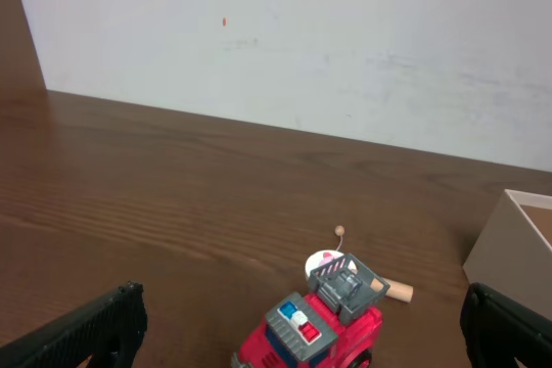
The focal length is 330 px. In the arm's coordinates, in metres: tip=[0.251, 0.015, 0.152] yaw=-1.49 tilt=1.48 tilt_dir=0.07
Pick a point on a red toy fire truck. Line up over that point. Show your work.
Red toy fire truck: pixel (318, 331)
Spot straight below the gripper: below the picture
Gap right in the picture ≈ 0.025 m
Gap up in the picture ≈ 0.057 m
Picture right, in the arm's axes = (cos(yaw), sin(yaw)) = (cos(-1.49), sin(-1.49)) = (0.081, -0.997)
Picture up, in the arm's axes = (-sin(yaw), cos(yaw)) = (0.997, 0.081)
Move = gap right × picture right + gap up × picture up = 0.025 × (0.081, -0.997) + 0.057 × (0.997, 0.081) = (0.059, -0.020) m
Goal = tip + move = (0.251, 0.015) + (0.059, -0.020) = (0.310, -0.005) m
Length of the move = √(0.059² + (-0.020)²) = 0.062 m
Already lined up (within 0.02 m)? 0.062 ≥ 0.02, so no
